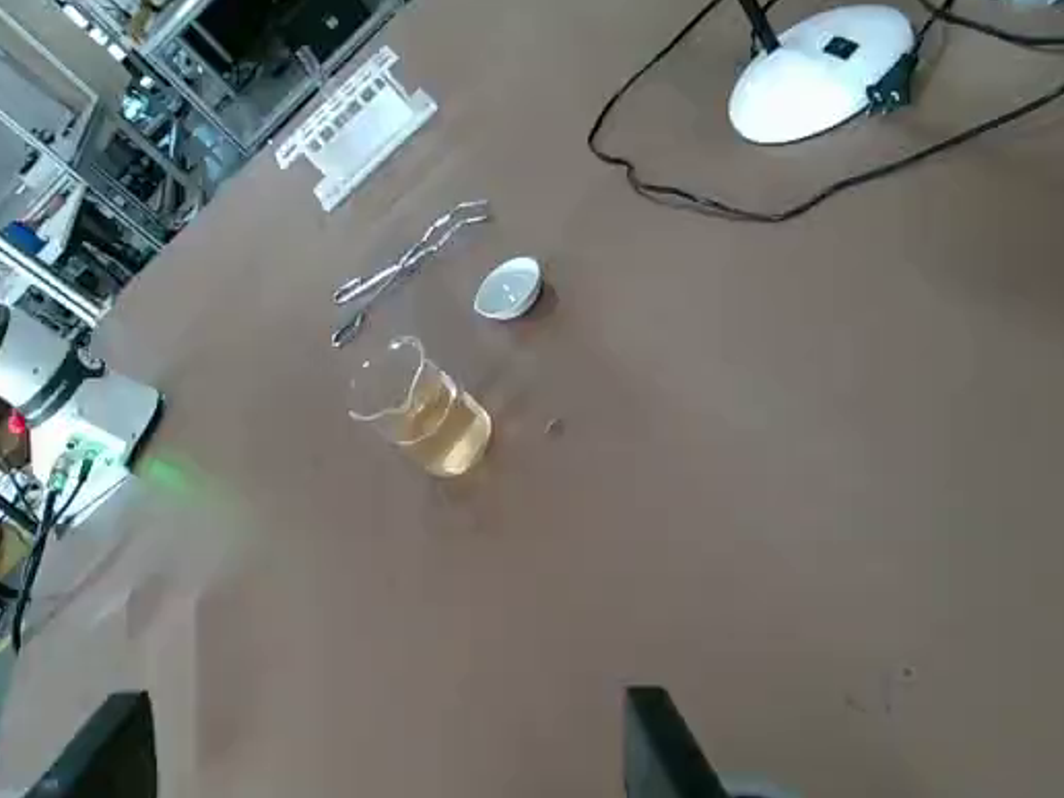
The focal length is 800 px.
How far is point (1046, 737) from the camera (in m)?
0.323
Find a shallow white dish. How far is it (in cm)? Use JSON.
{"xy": [508, 293], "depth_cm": 71.7}
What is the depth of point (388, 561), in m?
0.646
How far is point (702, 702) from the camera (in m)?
0.420
